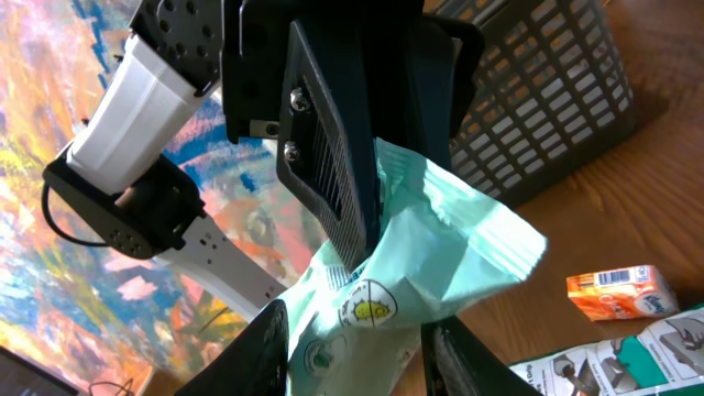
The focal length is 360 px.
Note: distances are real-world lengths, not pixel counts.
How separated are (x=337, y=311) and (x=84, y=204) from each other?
344 millimetres

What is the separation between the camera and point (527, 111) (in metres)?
0.47

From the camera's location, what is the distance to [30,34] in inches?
34.34

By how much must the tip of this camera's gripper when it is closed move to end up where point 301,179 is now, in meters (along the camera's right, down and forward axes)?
(-0.016, -0.041, 0.032)

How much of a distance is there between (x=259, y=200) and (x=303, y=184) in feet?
3.23

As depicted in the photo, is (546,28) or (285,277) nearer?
(546,28)

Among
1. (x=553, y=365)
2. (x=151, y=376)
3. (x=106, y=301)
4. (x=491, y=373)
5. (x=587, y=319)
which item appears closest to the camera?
(x=491, y=373)

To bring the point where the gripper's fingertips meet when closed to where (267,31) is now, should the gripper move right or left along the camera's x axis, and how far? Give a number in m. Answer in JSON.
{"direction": "left", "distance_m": 0.027}

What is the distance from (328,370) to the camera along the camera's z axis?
0.290 ft

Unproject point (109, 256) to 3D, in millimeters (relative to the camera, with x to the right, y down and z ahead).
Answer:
(-805, 204, 1190)

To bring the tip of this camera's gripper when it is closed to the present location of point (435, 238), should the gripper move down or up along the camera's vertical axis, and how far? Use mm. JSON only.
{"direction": "up", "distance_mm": 26}

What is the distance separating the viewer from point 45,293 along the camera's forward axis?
4.202ft

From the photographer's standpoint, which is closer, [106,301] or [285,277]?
[285,277]

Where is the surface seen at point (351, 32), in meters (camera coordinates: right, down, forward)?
(0.001, -0.051, 0.111)

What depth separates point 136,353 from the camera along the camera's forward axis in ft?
4.66

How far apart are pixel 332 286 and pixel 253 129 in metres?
0.09

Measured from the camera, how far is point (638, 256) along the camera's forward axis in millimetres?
380

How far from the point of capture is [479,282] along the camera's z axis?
6.9 cm

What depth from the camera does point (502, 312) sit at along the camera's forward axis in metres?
0.46

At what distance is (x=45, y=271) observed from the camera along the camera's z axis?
123.3cm

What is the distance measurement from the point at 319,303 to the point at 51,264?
5.024 feet

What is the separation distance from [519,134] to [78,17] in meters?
1.02

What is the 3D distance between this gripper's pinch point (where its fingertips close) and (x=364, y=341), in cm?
0.9

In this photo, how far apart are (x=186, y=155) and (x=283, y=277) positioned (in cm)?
50.1

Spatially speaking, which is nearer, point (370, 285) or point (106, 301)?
point (370, 285)

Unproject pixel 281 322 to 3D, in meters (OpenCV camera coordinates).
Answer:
(-0.017, 0.031, 0.088)

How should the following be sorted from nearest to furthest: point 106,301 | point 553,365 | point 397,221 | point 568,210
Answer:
1. point 397,221
2. point 553,365
3. point 568,210
4. point 106,301
